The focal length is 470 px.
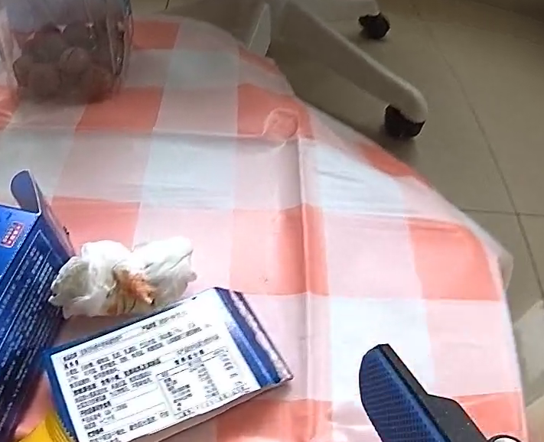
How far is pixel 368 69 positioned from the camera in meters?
0.671

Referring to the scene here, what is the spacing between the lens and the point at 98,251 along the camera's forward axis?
207mm

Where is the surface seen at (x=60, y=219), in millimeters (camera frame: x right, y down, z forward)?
(-125, -1, 261)

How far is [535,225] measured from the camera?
2.195ft

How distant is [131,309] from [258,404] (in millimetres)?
76

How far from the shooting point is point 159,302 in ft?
0.717

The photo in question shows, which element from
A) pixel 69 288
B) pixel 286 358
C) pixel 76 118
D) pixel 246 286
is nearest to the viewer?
pixel 69 288

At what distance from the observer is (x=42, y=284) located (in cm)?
19.9

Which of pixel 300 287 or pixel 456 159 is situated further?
pixel 456 159

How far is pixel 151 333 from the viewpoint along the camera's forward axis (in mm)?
207

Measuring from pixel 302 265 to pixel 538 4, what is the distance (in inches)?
53.25

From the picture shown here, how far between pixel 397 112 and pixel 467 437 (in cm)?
67.6

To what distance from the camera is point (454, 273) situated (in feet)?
0.890

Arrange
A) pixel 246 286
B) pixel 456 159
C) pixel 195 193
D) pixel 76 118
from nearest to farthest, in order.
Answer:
1. pixel 246 286
2. pixel 195 193
3. pixel 76 118
4. pixel 456 159

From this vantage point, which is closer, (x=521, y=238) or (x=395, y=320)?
(x=395, y=320)

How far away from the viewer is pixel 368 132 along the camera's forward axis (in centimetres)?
73.2

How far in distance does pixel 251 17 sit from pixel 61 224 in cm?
51.9

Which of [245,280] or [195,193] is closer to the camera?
[245,280]

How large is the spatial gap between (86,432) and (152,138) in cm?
19.8

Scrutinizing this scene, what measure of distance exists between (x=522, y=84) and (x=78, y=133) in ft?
3.153

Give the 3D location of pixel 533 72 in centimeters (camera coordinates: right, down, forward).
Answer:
(64.0, -34.0, 96.0)

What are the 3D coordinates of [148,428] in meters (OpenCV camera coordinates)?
(-0.048, 0.087, 0.177)

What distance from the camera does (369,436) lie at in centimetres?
20.7
